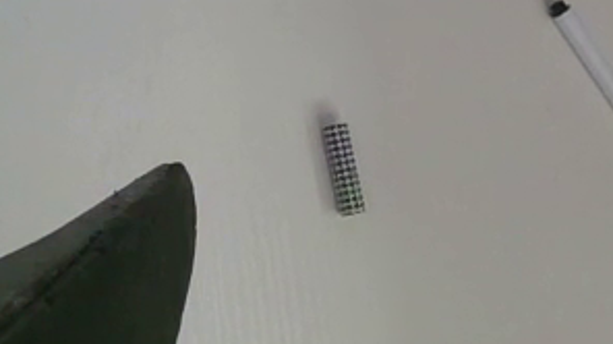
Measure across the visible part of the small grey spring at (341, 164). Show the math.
Actual span ≈ 3.6 cm
Endpoints: (333, 122), (352, 214)
Span in pixels = sqrt((352 - 333)^2 + (214 - 122)^2) = 94 px
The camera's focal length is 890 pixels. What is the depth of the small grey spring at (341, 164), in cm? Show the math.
Depth = focal length * actual span / span in pixels = 890 * 3.6 / 94 = 34.1 cm
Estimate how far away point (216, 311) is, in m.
0.308
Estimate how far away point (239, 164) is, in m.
0.323
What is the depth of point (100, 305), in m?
0.105
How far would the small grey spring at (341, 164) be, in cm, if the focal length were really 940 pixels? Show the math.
Depth = focal length * actual span / span in pixels = 940 * 3.6 / 94 = 36.0 cm
